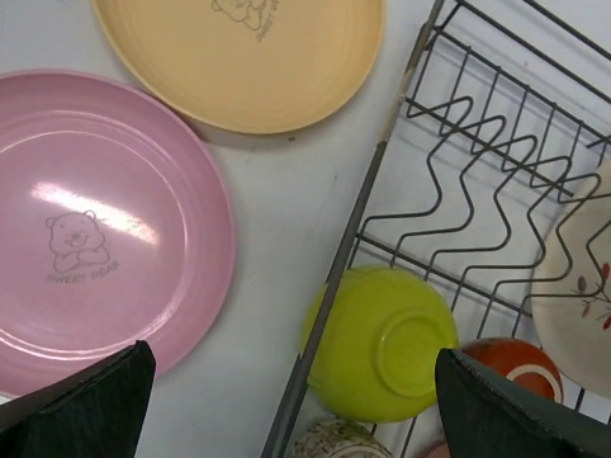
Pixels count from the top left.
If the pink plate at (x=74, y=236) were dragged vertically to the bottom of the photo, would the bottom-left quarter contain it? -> yes
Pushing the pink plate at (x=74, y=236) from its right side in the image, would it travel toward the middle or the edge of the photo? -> the edge
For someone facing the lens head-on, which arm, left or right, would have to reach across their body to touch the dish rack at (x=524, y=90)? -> right
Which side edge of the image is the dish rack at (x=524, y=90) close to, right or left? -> right
